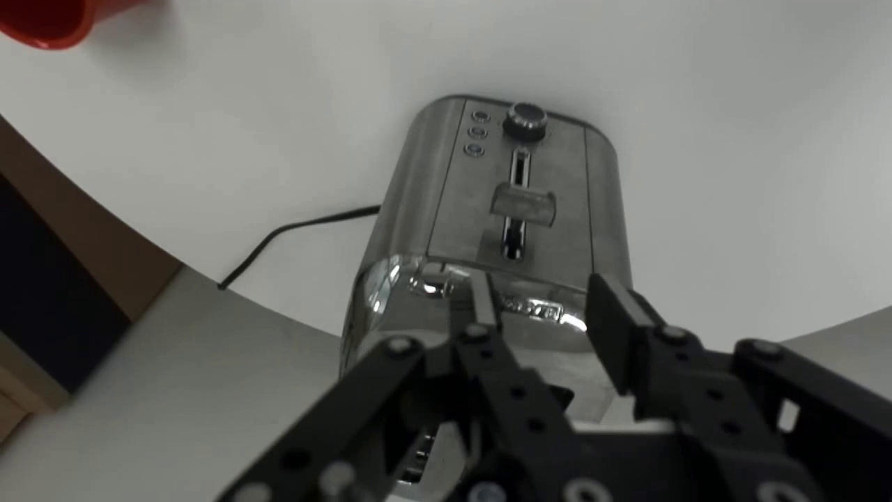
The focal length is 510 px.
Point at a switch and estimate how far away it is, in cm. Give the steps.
Location: (524, 205)
Edges: (492, 196), (556, 211)
Size in the image = √((556 − 492)² + (211 − 196)²) = 66 px
Physical size ≈ 3.1 cm
Depth = focal length × physical size ÷ size in the image = 510 × 3.1 ÷ 66 = 24.0 cm
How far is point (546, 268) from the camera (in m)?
0.240
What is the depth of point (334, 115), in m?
0.380
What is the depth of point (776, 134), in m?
0.334
